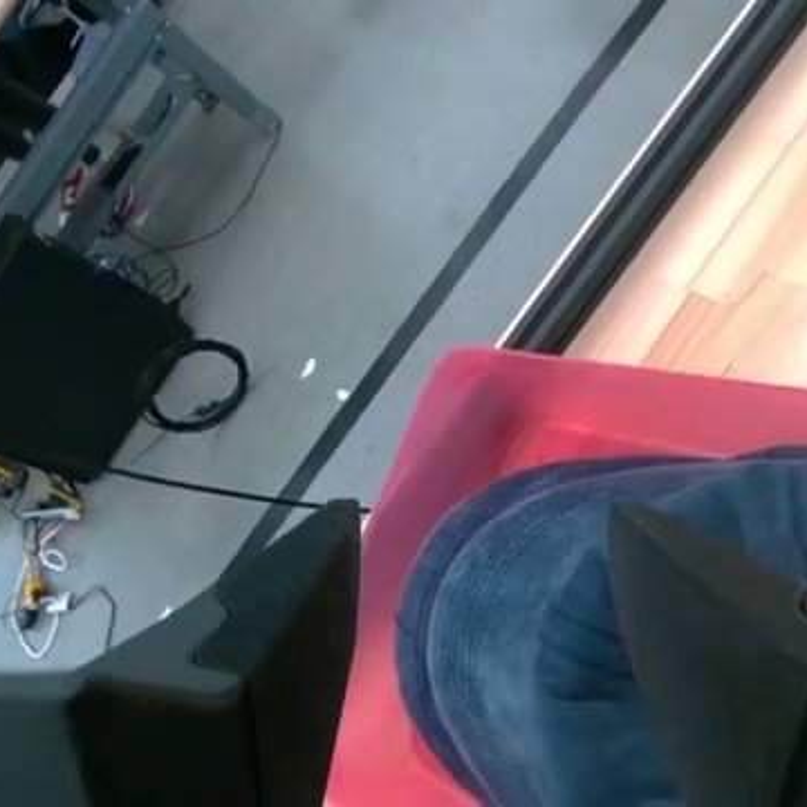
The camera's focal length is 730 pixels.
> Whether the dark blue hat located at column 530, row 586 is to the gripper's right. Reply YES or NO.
YES
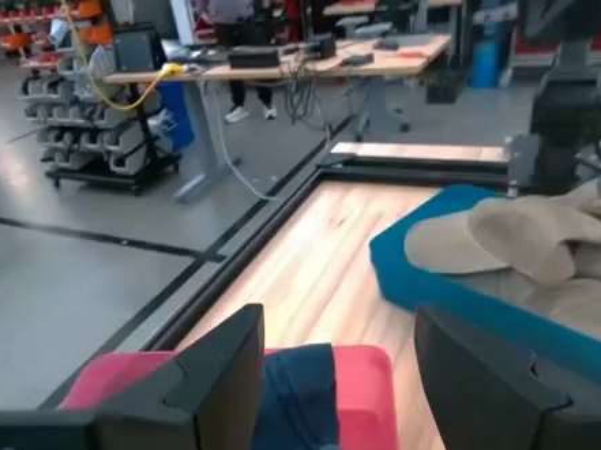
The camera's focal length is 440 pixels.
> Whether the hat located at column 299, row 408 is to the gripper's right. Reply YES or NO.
NO
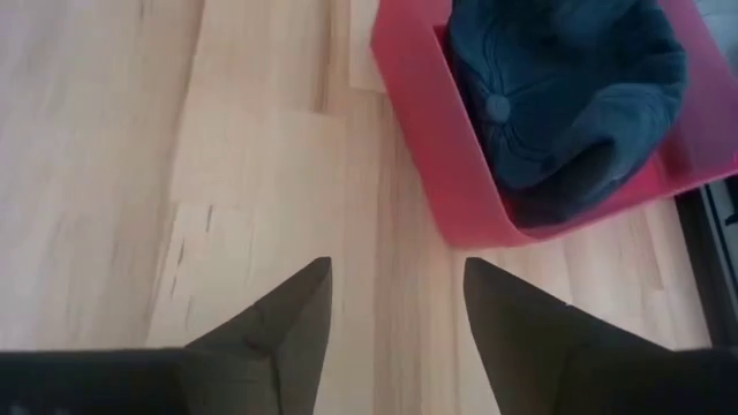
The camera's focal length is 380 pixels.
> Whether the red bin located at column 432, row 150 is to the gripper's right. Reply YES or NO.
YES
